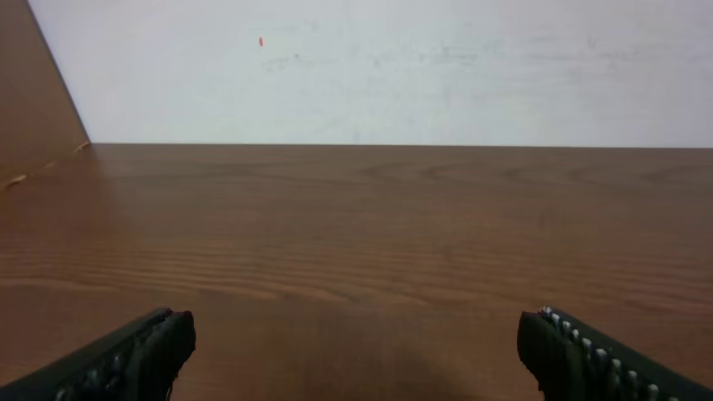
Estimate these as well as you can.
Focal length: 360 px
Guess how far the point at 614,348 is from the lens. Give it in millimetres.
70 millimetres
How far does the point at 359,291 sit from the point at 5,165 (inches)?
22.5 inches
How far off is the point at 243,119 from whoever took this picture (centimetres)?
61.5 centimetres
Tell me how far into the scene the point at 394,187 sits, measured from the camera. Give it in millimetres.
494 millimetres
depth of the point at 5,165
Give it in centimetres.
52.7 centimetres
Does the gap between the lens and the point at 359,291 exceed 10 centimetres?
yep
